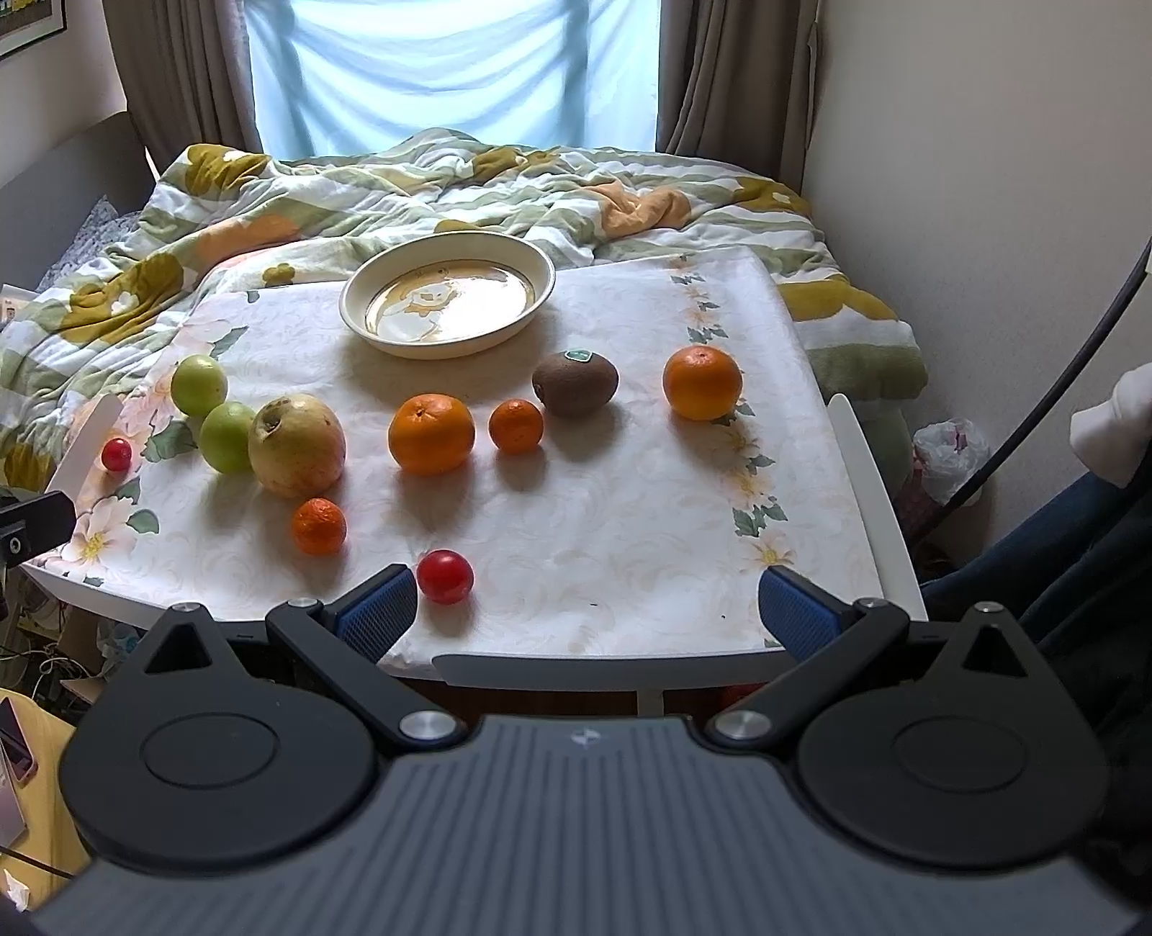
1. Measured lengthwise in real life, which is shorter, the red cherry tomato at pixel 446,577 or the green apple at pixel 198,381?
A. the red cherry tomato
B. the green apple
A.
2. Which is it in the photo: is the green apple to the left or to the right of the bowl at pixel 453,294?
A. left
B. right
A.
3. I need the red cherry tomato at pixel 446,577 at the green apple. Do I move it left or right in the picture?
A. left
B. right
A.
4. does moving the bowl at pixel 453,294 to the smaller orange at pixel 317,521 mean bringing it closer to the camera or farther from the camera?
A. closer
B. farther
A.
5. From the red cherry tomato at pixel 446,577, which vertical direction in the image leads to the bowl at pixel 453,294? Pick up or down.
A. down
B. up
B.
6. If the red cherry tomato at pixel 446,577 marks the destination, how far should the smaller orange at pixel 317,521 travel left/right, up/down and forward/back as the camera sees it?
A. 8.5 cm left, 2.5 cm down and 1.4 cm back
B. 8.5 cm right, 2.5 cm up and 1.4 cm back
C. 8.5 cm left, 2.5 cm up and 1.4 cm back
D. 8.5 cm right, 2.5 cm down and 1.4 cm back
D.
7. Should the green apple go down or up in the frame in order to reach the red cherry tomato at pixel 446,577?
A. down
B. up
A.
